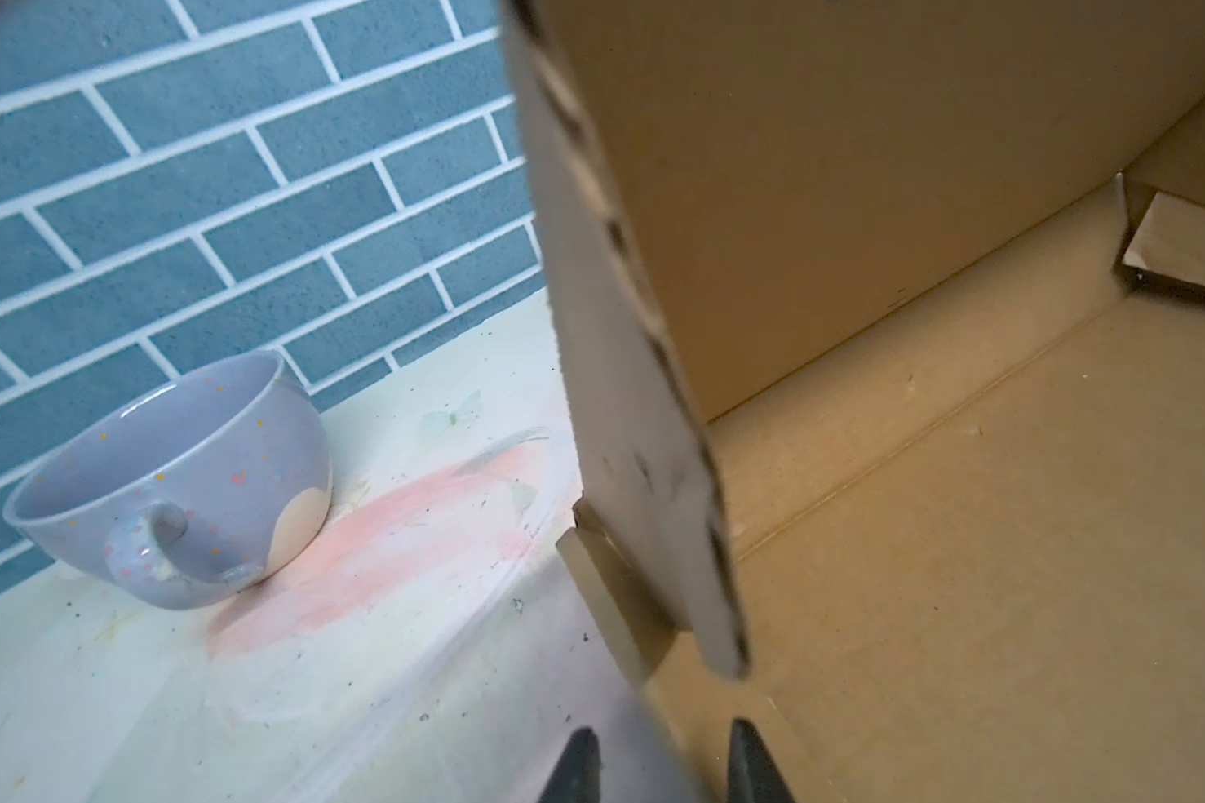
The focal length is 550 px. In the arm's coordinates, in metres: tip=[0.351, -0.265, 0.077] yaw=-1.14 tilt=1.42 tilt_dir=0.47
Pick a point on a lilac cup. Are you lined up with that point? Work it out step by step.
Lilac cup: at (176, 479)
Going straight down, the gripper lands: below the image
Gap right in the image ≈ -0.200 m
Gap up in the image ≈ 0.125 m
Image right, in the arm's axes = (cos(yaw), sin(yaw)) = (cos(-1.14), sin(-1.14)) = (0.418, -0.909)
Image up, in the arm's axes = (-sin(yaw), cos(yaw)) = (0.909, 0.418)
Move = gap right × image right + gap up × image up = -0.200 × (0.418, -0.909) + 0.125 × (0.909, 0.418) = (0.030, 0.234) m
New position = tip + move = (0.351, -0.265) + (0.030, 0.234) = (0.381, -0.031) m
Length of the move = √(0.030² + 0.234²) = 0.236 m
Lined up (within 0.02 m)? 0.236 ≥ 0.02, so no
